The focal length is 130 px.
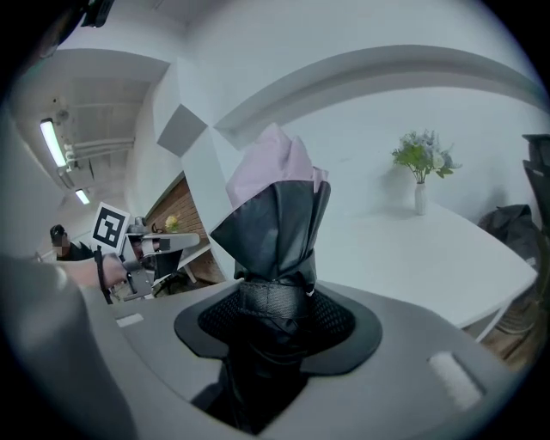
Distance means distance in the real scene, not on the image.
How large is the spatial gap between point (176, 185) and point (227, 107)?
110.1cm

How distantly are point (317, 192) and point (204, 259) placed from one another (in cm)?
169.2

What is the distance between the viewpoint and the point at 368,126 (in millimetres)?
450

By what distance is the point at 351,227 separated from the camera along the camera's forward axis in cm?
56.3

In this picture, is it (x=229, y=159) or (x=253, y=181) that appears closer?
(x=253, y=181)

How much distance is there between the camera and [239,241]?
0.088m

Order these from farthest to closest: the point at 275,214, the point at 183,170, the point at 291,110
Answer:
the point at 183,170 → the point at 291,110 → the point at 275,214

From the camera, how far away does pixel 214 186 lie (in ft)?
2.350

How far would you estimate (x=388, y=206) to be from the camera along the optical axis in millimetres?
520

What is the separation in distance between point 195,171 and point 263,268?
0.925m

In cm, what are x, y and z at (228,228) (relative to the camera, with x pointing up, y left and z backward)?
(-0.7, 3.3, -8.7)

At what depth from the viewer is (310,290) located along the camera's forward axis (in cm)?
9.0

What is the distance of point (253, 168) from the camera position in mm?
102

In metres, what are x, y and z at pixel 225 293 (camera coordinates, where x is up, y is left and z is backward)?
(-0.053, 0.036, -0.081)

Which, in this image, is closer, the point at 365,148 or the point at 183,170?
the point at 365,148

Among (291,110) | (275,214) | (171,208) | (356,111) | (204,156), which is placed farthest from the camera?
(171,208)

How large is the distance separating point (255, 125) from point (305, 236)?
83.0 centimetres

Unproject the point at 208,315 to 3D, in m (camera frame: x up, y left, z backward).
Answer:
(-0.058, 0.040, -0.062)

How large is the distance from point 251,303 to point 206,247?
122.7 centimetres

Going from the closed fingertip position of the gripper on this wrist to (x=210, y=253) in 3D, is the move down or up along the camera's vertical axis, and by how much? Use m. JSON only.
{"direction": "down", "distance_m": 0.321}

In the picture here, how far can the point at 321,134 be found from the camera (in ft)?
1.823

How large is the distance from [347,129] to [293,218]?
669 millimetres

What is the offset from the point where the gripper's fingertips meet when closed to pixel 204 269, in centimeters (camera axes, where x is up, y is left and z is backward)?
(-60.5, 91.6, -139.3)

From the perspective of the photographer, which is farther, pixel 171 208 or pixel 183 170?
pixel 171 208

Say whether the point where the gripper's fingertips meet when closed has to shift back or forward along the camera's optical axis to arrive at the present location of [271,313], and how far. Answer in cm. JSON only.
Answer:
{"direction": "back", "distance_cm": 2.3}

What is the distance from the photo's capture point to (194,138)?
0.671 metres

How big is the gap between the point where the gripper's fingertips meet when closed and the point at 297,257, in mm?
38
